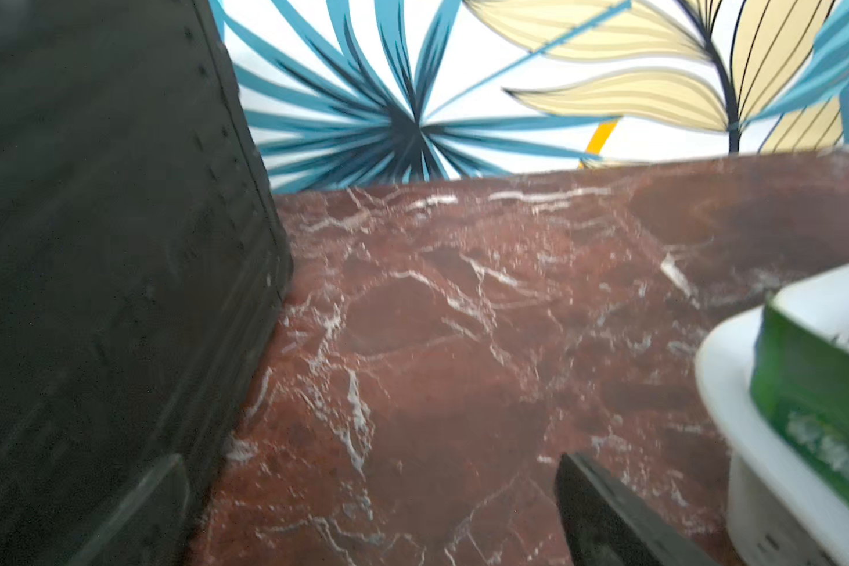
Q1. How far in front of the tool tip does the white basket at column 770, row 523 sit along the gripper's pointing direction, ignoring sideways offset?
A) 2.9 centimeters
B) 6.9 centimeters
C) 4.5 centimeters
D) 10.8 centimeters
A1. A) 2.9 centimeters

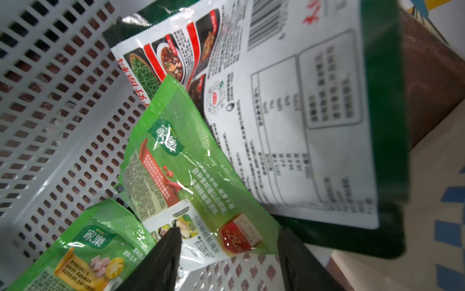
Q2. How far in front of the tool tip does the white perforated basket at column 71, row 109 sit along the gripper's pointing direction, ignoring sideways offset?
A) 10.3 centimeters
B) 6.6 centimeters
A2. A) 10.3 centimeters

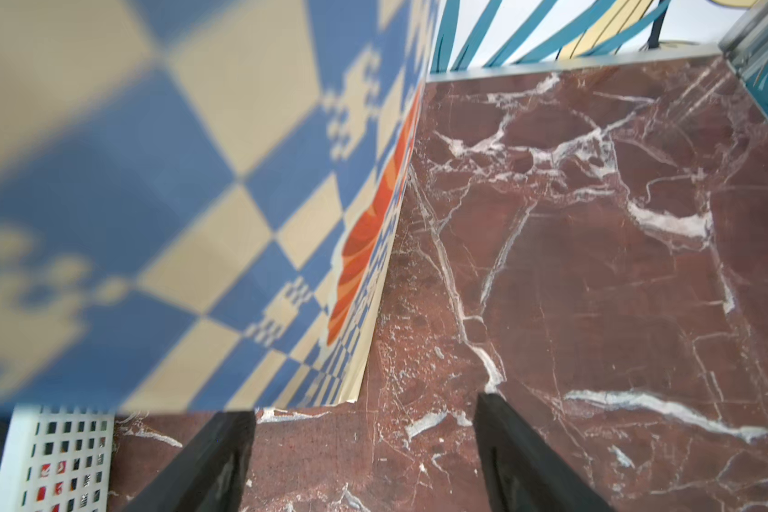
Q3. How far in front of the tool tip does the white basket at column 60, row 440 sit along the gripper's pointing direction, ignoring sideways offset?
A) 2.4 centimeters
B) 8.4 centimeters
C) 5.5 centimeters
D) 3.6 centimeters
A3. C) 5.5 centimeters

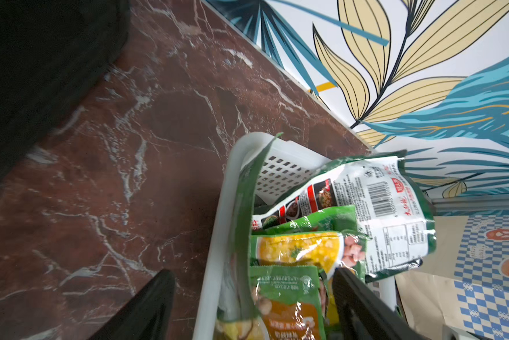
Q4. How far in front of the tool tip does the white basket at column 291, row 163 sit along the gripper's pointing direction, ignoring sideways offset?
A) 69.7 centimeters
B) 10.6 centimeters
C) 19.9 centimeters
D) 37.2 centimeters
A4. B) 10.6 centimeters

